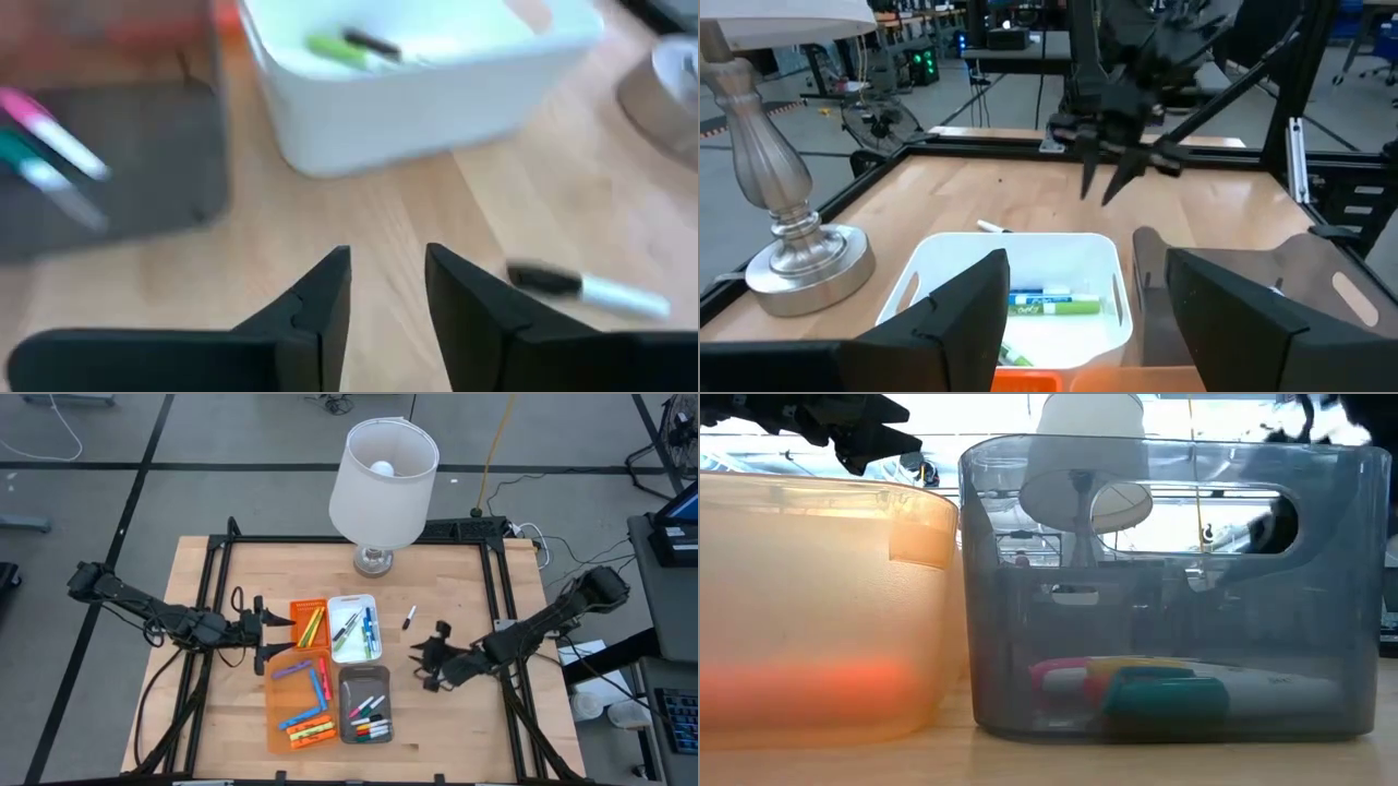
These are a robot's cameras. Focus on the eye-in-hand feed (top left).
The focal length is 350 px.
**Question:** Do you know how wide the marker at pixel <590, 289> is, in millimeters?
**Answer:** Around 16 millimeters

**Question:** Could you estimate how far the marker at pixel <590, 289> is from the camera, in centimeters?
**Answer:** Around 18.9 centimeters

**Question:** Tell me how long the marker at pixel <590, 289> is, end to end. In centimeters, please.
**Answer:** Around 8.9 centimeters

